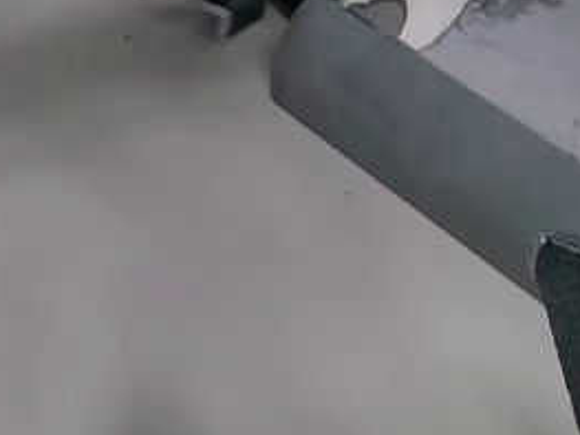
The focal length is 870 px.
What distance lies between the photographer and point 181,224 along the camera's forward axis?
9.38 inches

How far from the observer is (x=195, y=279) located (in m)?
0.22

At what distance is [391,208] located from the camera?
10.30 inches

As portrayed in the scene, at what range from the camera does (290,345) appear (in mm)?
212

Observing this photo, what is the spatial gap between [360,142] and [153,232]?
2.86 inches

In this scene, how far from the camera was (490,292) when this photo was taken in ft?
0.79

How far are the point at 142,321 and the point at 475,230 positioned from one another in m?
0.10

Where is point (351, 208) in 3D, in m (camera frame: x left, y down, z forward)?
(-0.017, -0.003, 0.258)

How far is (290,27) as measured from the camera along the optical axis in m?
0.28

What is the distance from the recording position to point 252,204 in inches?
9.91

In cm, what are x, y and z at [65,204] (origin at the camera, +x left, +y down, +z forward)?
(6.3, -0.4, 23.3)

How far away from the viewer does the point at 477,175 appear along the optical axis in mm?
250

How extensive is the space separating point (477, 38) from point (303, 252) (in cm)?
13.2

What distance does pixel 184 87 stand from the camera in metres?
0.29

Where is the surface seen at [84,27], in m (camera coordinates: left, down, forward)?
(0.074, -0.069, 0.305)
